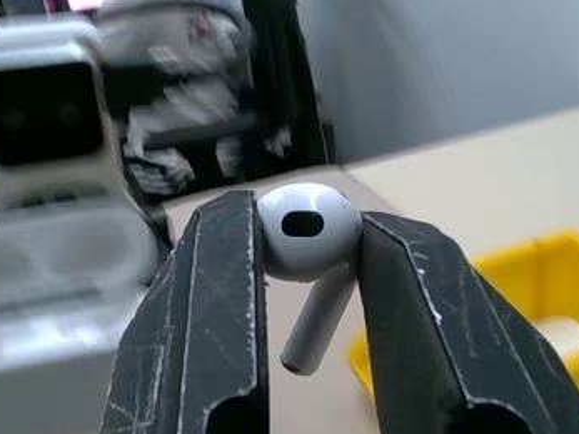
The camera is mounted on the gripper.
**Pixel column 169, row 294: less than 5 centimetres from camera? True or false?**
False.

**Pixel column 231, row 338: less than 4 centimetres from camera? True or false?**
False.

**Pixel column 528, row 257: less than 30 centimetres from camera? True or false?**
False.

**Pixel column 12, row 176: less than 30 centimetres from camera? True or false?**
True.

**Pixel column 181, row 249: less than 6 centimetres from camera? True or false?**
False.

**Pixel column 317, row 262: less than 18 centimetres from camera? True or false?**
True.

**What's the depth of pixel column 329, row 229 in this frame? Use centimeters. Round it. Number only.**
10

